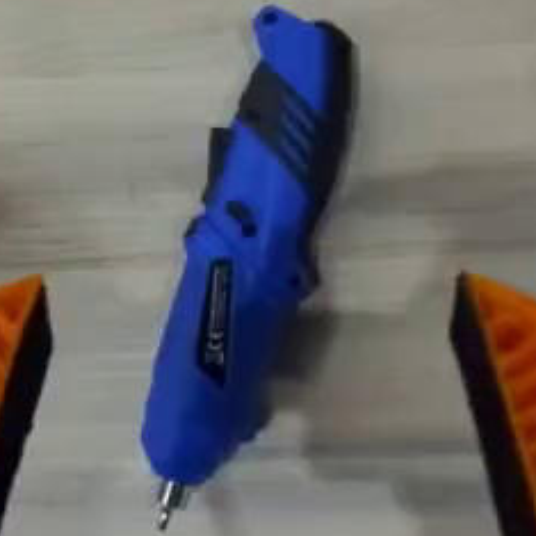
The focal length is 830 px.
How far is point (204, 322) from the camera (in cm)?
33.6
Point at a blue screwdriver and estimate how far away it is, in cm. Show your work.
Pixel: (277, 153)
Edges: (196, 485), (308, 22)
Apparent size = sqrt((308 - 196)^2 + (485 - 22)^2) = 476 px
Real size ≈ 19.5 cm
Distance from the camera = focal length * real size / apparent size = 830 * 19.5 / 476 = 34.0 cm
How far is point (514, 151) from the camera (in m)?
0.362
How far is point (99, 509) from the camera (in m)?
0.386
